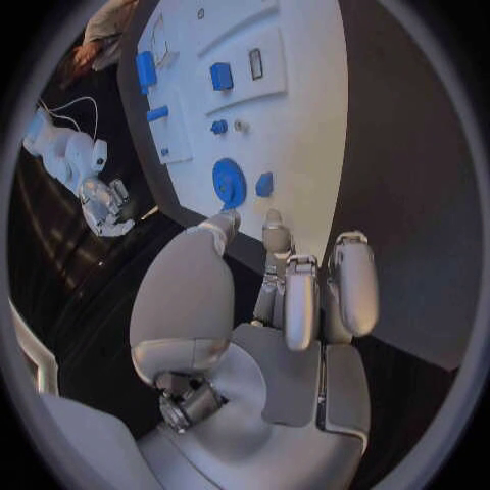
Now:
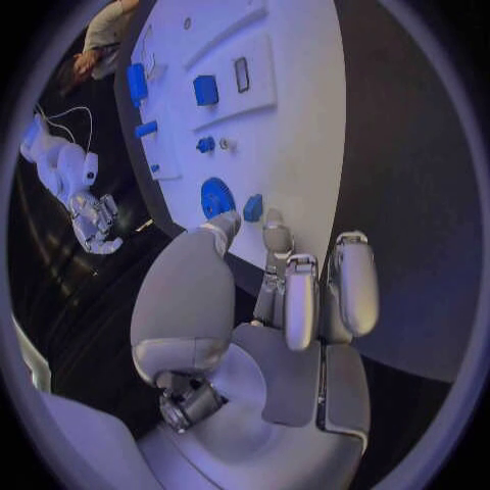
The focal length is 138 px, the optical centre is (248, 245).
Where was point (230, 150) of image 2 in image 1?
[243, 132]
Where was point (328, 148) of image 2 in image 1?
[333, 131]
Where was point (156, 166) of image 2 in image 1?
[166, 151]
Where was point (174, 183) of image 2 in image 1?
[184, 165]
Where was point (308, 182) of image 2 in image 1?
[315, 161]
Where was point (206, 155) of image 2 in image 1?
[219, 137]
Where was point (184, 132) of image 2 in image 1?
[196, 116]
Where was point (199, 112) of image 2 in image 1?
[213, 97]
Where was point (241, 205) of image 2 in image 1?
[252, 183]
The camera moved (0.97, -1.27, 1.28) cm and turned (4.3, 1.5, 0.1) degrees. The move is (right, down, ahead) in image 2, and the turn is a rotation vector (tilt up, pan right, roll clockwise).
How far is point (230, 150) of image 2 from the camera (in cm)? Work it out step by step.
Match in image 1: (243, 132)
Lens distortion: too large to triangulate
Depth ≈ 14.0 cm
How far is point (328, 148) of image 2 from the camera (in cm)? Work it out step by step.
Match in image 1: (333, 131)
Lens distortion: too large to triangulate
Depth ≈ 8.6 cm
